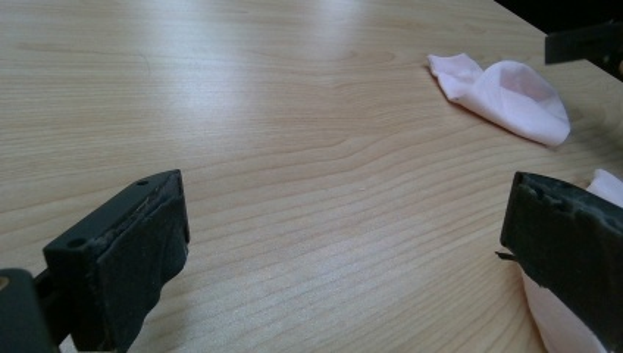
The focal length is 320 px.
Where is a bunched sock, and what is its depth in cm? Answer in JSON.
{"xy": [507, 94], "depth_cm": 26.0}
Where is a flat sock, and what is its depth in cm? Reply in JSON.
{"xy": [564, 324], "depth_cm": 10.8}
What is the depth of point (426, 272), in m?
0.140
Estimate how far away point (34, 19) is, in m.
0.178
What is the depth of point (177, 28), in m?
0.213
